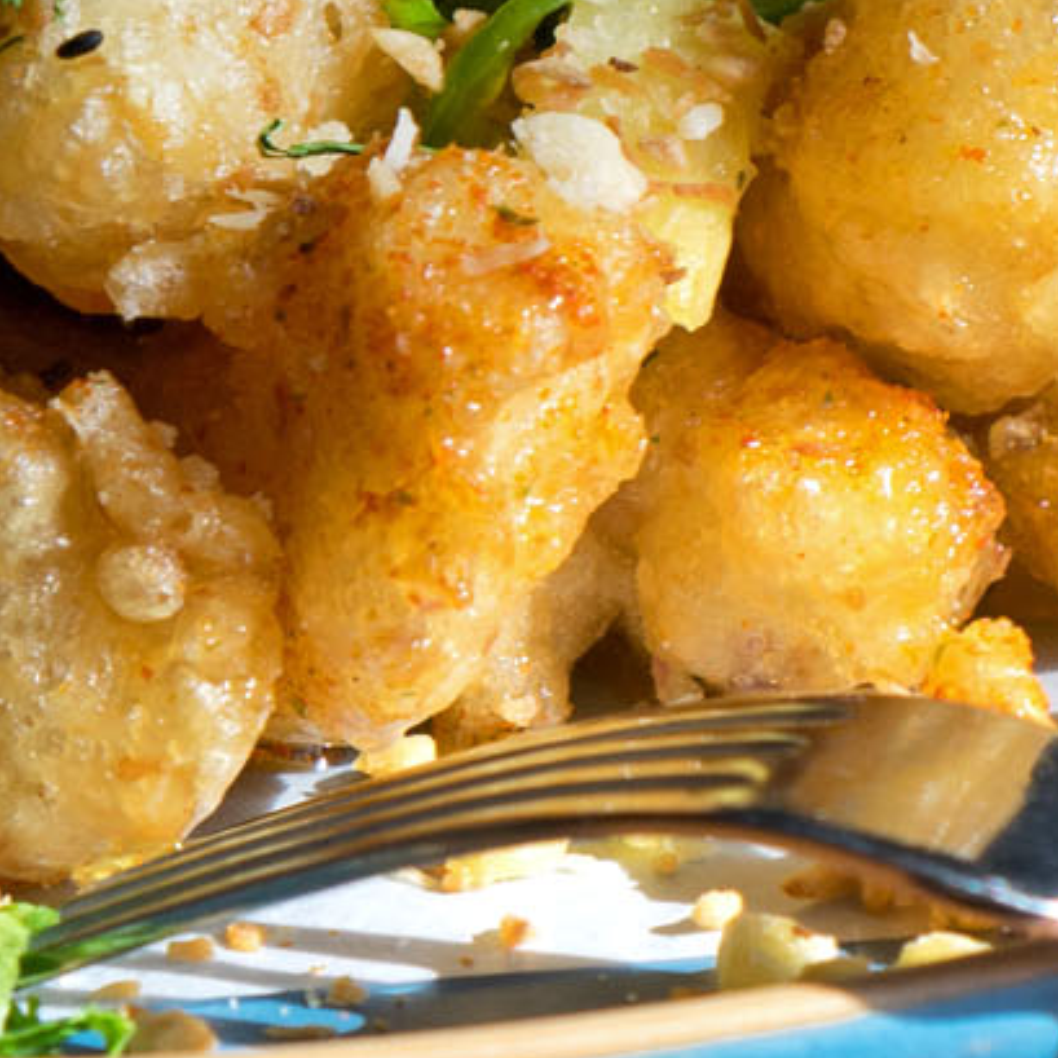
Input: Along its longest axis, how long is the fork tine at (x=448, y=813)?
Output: Looks like 5 cm.
